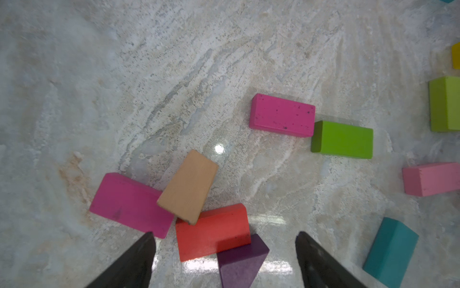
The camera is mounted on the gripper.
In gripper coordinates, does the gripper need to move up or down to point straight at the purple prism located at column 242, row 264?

Down

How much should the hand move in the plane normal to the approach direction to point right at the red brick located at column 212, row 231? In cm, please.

1.2 cm left and 3.2 cm down

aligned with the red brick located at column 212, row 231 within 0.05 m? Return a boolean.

True

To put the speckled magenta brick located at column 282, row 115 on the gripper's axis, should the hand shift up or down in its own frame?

Up

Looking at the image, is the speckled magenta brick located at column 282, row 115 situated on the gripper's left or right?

Right

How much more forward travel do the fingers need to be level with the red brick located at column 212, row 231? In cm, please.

Approx. 2.8 cm

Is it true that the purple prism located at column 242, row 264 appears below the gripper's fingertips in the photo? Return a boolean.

True

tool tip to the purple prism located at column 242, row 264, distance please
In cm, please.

Approx. 4.8 cm

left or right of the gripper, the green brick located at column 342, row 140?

Right

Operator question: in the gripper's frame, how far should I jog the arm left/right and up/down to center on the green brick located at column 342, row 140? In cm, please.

11.4 cm right and 2.2 cm up

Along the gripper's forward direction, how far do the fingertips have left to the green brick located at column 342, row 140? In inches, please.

Approx. 3.2 in

